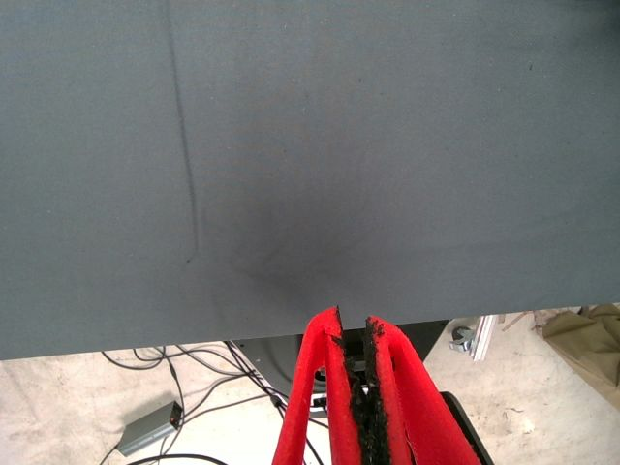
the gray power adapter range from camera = 1.327 m
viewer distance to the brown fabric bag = 1.447 m
